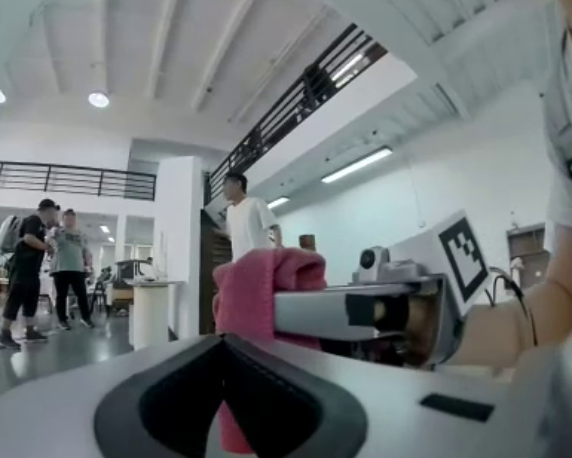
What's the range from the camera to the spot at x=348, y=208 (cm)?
399.1 centimeters.

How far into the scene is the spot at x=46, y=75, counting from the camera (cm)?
297.8 centimeters.

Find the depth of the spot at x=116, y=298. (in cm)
174.4 centimeters.

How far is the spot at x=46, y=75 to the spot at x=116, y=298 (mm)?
6650 millimeters.

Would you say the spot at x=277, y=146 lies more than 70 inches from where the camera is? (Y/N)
Y.

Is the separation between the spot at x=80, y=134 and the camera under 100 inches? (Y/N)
N.

